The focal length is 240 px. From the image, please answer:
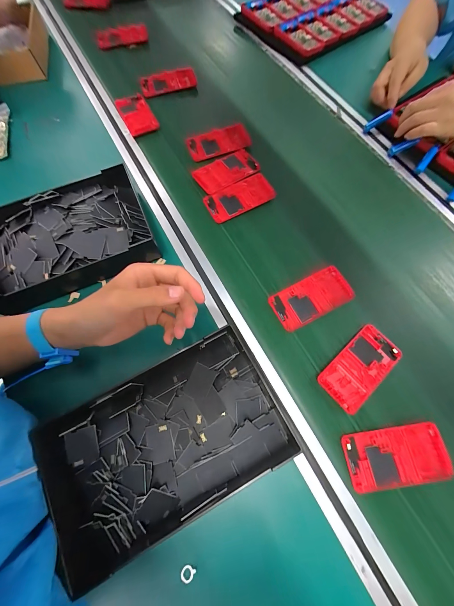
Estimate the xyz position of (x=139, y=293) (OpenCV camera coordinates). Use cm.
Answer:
(-8.7, -0.9, 23.9)

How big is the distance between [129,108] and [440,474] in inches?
32.29

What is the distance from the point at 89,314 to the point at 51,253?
17.2cm

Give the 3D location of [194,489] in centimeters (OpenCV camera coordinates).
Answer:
(-3.7, 21.5, 27.8)

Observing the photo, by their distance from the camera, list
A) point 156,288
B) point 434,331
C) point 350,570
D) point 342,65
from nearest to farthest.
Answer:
point 156,288, point 350,570, point 434,331, point 342,65

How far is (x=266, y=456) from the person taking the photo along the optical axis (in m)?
0.28

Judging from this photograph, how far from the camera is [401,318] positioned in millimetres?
505

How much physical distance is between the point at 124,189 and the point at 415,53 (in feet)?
2.17

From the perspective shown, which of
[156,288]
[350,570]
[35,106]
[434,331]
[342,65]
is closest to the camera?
[156,288]

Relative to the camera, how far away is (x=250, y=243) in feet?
1.50

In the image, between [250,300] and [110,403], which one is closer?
[110,403]

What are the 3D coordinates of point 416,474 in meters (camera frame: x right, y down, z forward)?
(0.227, 0.205, 0.289)

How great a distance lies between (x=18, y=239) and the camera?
1.233ft

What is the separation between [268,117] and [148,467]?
3.598 ft

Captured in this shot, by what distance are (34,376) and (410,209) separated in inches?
26.70

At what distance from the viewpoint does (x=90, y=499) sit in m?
0.27

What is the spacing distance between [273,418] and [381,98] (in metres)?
0.65

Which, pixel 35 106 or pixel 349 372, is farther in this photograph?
pixel 35 106

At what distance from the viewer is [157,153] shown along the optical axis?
1.609 feet

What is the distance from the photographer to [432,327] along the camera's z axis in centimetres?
48.4

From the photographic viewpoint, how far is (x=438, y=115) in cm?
42.0

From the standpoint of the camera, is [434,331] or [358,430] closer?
[358,430]

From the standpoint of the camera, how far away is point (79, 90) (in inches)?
20.50
